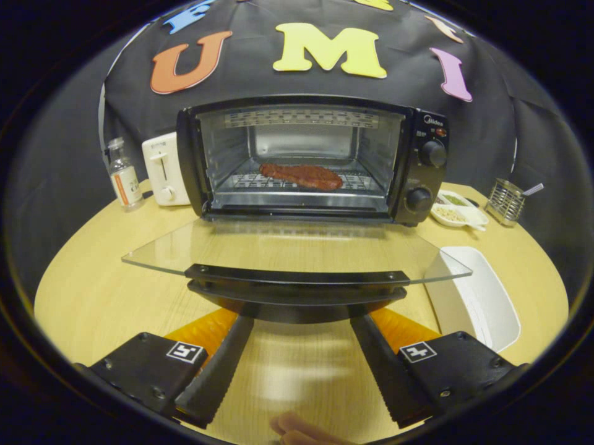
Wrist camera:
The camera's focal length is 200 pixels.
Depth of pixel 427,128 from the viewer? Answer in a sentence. It's roughly 6.7 in from the lens.
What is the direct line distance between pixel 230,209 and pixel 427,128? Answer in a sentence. My estimate is 11.1 in.
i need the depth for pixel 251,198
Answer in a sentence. The depth is 10.6 in.
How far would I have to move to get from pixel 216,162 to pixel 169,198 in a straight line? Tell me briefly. ~5.5 in
